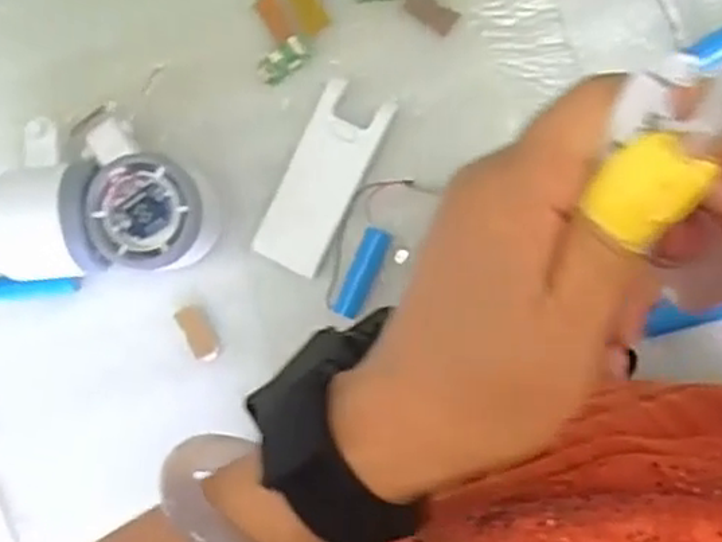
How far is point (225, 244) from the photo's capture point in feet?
1.574

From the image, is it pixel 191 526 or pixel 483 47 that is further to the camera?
pixel 483 47

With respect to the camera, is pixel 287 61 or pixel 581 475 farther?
pixel 287 61

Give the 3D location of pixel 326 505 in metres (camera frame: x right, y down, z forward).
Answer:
(-0.010, 0.066, 0.251)

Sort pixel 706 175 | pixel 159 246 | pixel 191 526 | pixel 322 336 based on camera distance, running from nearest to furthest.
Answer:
pixel 706 175, pixel 191 526, pixel 322 336, pixel 159 246

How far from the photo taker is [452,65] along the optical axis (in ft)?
1.538

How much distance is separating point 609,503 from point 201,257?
0.296 m

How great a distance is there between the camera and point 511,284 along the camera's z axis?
0.734 feet

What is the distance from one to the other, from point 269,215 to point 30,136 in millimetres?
131

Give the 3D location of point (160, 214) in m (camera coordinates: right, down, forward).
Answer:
(-0.101, -0.028, 0.442)

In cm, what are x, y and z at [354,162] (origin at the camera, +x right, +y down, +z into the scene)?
(-0.4, -5.7, 46.2)

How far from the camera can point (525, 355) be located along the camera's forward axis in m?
0.223

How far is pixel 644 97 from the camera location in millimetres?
223

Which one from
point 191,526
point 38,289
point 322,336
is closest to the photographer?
point 191,526

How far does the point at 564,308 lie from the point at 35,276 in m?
0.338

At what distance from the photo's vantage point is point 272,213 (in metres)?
0.475

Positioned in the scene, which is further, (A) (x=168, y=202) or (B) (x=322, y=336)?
(A) (x=168, y=202)

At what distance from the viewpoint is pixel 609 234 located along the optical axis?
0.727 feet

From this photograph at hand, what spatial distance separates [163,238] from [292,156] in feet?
0.277

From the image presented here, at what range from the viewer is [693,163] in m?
0.210

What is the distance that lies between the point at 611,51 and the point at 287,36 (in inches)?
6.69

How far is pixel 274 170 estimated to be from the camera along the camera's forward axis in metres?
0.478

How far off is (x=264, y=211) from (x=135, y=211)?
7.1 centimetres
